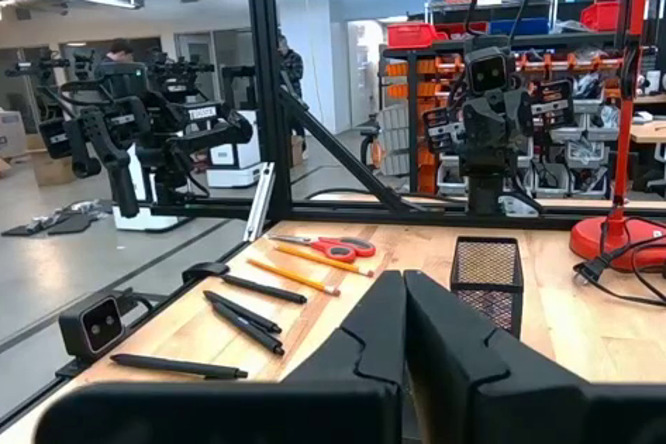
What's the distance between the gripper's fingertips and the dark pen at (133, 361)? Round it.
~16 inches
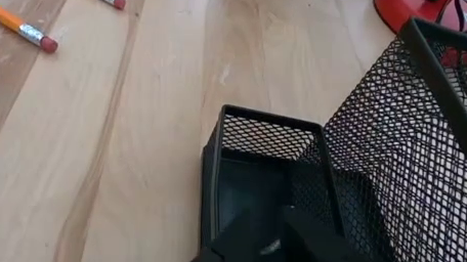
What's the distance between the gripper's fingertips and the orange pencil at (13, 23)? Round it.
~7 inches
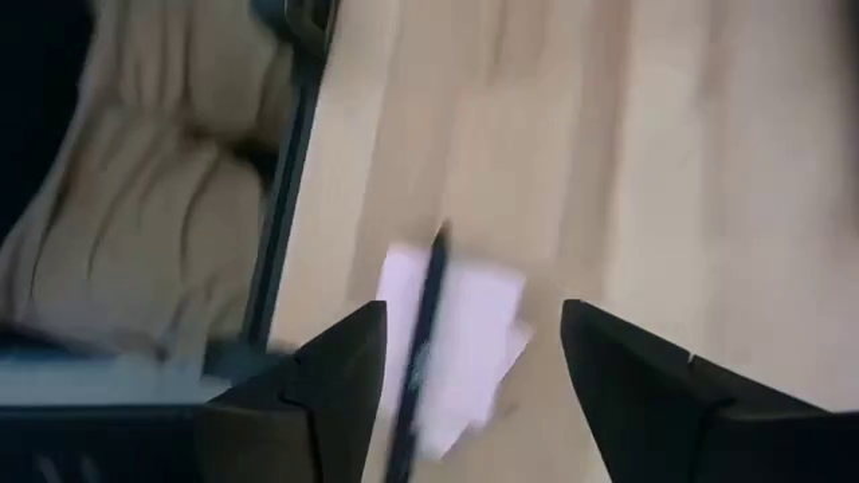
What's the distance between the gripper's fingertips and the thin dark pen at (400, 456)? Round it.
~6 inches
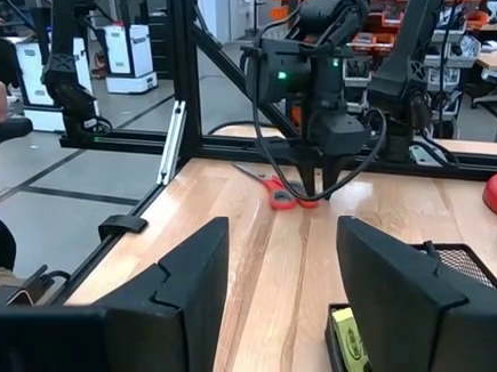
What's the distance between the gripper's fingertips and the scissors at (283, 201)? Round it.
~17 inches
